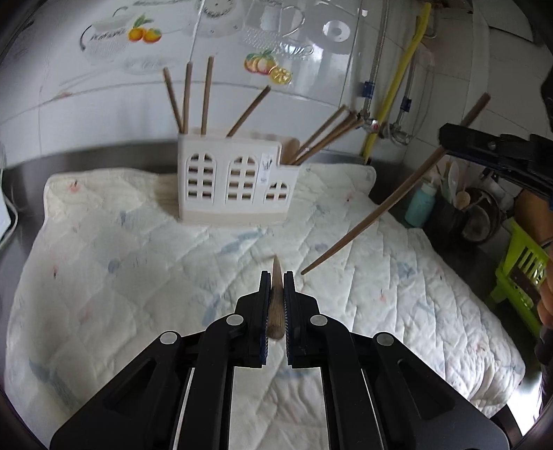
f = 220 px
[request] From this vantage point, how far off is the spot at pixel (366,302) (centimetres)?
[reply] 25.7
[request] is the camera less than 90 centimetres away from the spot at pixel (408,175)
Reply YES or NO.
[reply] YES
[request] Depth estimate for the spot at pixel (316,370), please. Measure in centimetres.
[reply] 17.0
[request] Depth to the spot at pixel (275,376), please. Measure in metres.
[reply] 0.161
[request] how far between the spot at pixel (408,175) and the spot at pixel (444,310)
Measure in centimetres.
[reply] 47.9
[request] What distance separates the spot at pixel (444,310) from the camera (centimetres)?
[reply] 25.0
